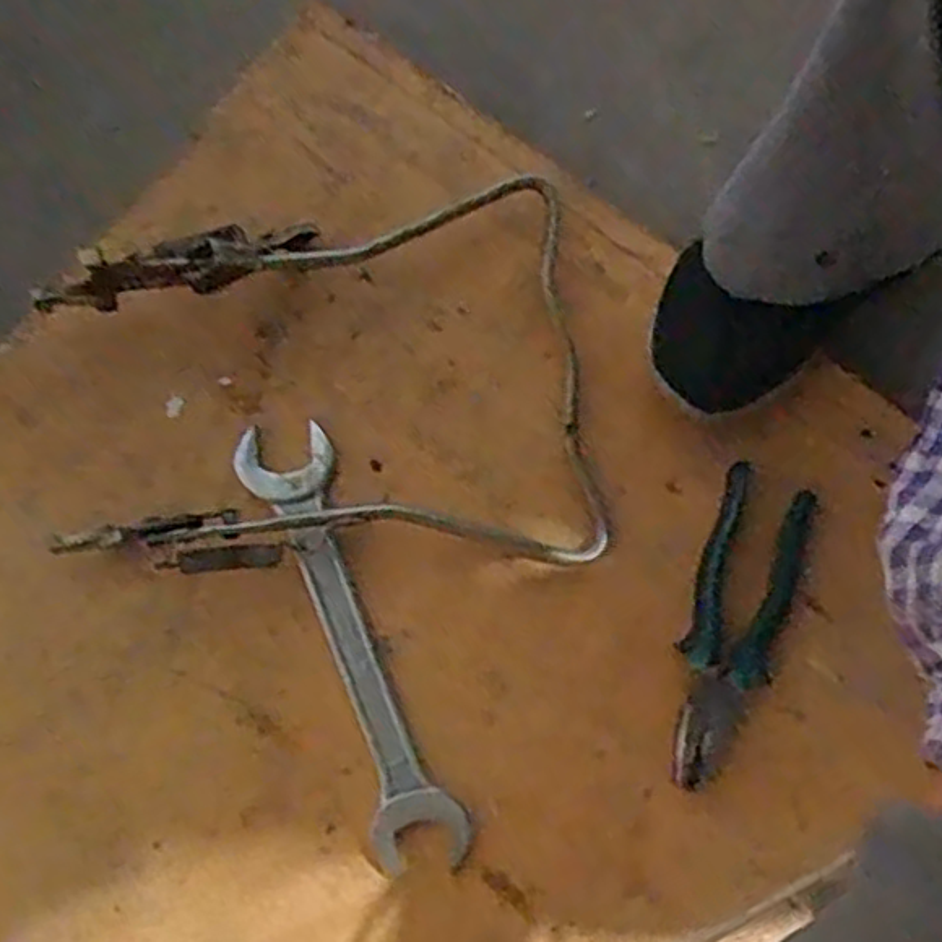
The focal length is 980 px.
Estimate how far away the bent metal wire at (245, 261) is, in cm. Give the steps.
Edges: (35, 309), (564, 309)
Real size across the line of sight ≈ 32.2 cm
Apparent size = 564 - 35 = 529 px
Distance = focal length · real size / apparent size = 980 · 32.2 / 529 = 59.7 cm
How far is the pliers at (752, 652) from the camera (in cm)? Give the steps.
Edges: (795, 493), (706, 782)
Real size across the line of sight ≈ 18.5 cm
Apparent size = √((795 - 706)² + (782 - 493)²) = 302 px
Distance = focal length · real size / apparent size = 980 · 18.5 / 302 = 60.0 cm
